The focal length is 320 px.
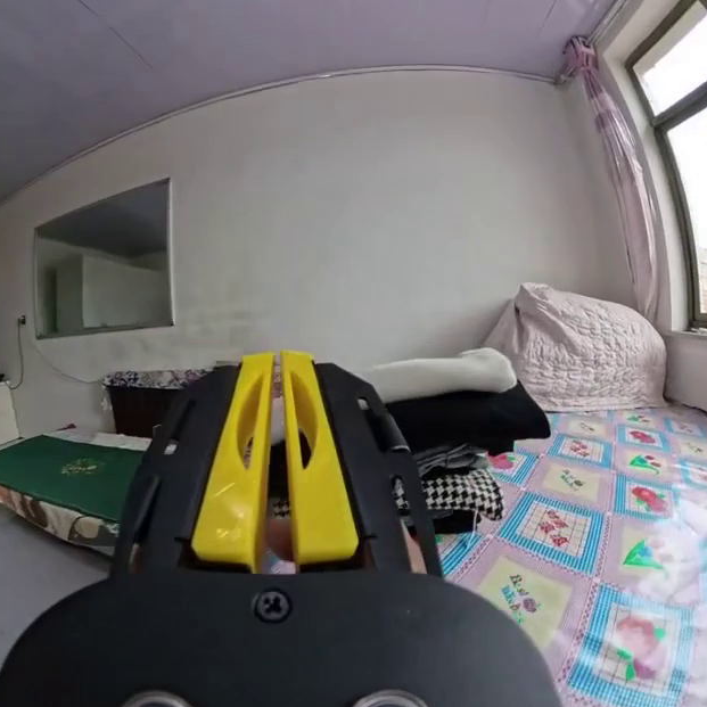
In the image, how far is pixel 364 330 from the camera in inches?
78.62

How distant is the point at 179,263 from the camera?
6.502ft

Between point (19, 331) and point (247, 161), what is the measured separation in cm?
285.5

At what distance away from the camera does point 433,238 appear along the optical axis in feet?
6.22

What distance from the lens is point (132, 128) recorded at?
1876 millimetres

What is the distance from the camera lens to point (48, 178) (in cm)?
193.3

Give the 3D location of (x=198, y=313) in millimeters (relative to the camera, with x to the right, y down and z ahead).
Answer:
(-1053, -284, 2024)

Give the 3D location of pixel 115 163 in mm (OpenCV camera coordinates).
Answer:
(-1880, -1637, 1911)

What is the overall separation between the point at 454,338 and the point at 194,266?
5.838 ft

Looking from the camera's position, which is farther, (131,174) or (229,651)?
(131,174)

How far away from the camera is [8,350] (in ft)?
6.87

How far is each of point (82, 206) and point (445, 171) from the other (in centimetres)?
289.2

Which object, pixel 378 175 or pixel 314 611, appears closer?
pixel 314 611

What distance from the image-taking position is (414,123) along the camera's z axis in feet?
5.79

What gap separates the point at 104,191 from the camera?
194.3 cm

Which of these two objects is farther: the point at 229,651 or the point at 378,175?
the point at 378,175

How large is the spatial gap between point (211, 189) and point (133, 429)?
1840 mm

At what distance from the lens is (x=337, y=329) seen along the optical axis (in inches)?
78.99

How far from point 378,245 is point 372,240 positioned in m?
0.04

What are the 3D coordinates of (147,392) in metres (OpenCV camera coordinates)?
(-1.405, 0.264, 1.894)

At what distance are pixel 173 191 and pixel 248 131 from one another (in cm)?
69.6
